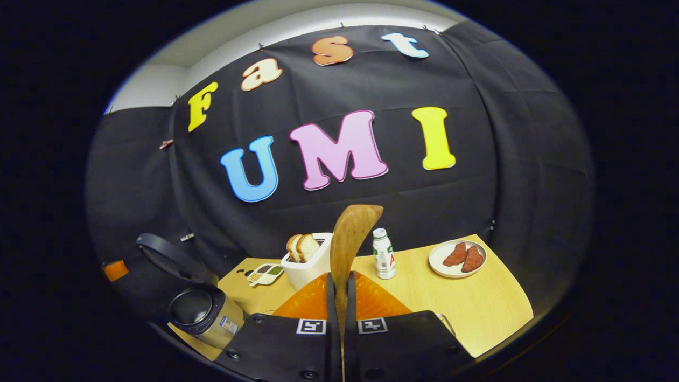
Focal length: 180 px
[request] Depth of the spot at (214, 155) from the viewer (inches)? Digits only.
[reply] 29.2
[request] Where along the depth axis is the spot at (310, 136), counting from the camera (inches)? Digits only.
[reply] 27.3
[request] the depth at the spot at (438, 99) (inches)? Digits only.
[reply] 23.4
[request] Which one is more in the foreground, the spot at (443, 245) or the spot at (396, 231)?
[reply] spot at (443, 245)
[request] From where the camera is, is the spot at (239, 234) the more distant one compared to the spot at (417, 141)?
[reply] yes
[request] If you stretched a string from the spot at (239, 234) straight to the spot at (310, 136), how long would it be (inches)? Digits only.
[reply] 26.9
